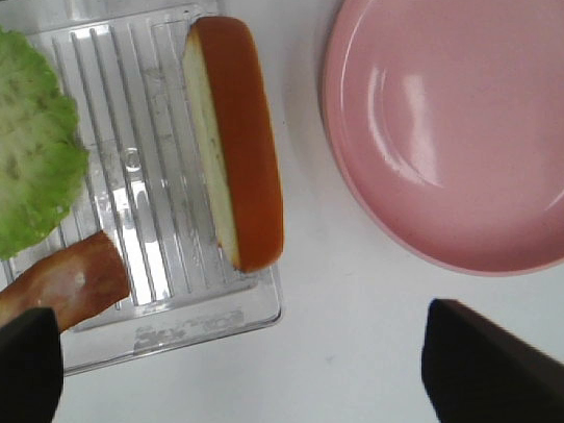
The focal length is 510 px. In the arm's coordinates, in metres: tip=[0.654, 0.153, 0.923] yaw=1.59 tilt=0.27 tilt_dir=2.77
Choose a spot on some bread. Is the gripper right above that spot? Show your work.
Bread: pixel (236, 154)
Going straight down, the gripper lands at: (200, 220)
Offset right in the picture ≈ 0.006 m
Offset up in the picture ≈ 0.043 m
Picture right, in the arm's axes = (cos(yaw), sin(yaw)) = (cos(1.59), sin(1.59)) = (-0.019, 1.000)
Picture up, in the arm's axes = (-sin(yaw), cos(yaw)) = (-1.000, -0.019)
Move = offset right * picture right + offset up * picture up = 0.006 * (-0.019, 1.000) + 0.043 * (-1.000, -0.019) = (-0.043, 0.005) m
Target = tip + move = (0.654, 0.153) + (-0.043, 0.005) = (0.611, 0.158) m
Distance to move = sqrt((-0.043)^2 + 0.005^2) = 0.043 m
Lined up (within 0.02 m)? 0.043 >= 0.02, so no
